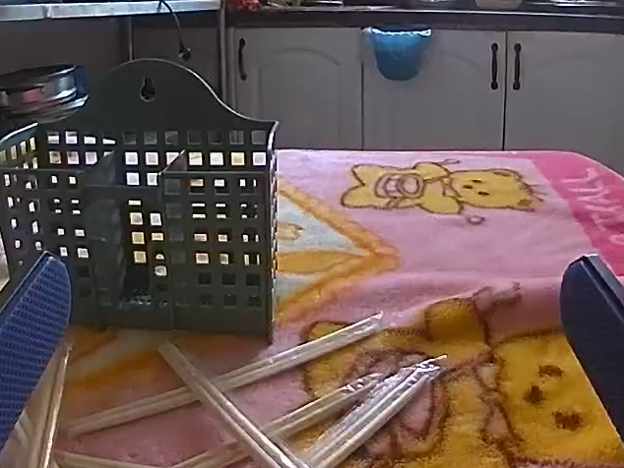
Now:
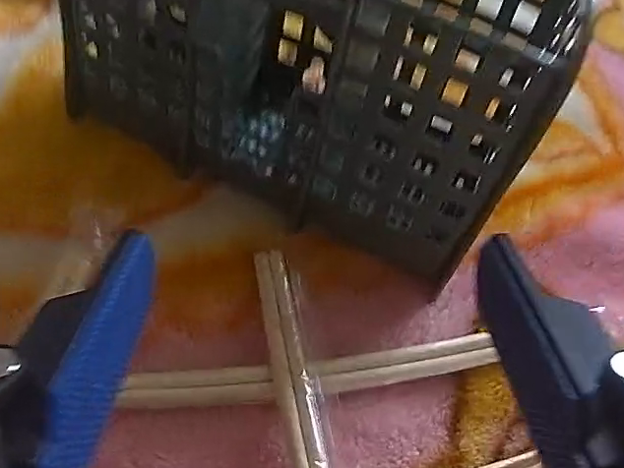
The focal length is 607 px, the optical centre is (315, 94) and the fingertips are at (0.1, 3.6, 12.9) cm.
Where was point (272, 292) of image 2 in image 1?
[173, 358]
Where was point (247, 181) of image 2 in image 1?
[139, 318]
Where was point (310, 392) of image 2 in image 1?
[215, 389]
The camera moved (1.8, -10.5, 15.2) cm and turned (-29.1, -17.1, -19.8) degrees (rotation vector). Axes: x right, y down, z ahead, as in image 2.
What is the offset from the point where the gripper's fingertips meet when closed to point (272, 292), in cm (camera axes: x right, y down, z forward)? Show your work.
In image 1: (173, 358)
Lens distortion: too large to triangulate
Depth ≈ 19.6 cm
Right of the camera ≈ -1.4 cm
Down from the camera ≈ 6.7 cm
From the fingertips = (right, down, depth) − fingertips = (-1.4, 6.7, 19.6) − (0.1, 3.6, 12.9) = (-1.5, 3.1, 6.7) cm
If I closed now, would that point be between the fingertips? no
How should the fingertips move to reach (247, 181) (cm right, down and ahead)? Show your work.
In image 1: (139, 318)
Lens distortion: too large to triangulate
Depth ≈ 22.6 cm
Right of the camera = (x − centre x) × depth ÷ focal length = (247 − 315) × 22.6 ÷ 607 = -2.5 cm
Down from the camera = (y − centre y) × depth ÷ focal length = (181 − 94) × 22.6 ÷ 607 = 3.2 cm
From the fingertips = (right, down, depth) − fingertips = (-2.5, 3.2, 22.6) − (0.1, 3.6, 12.9) = (-2.6, -0.4, 9.7) cm
If I closed now, would that point be between the fingertips? no
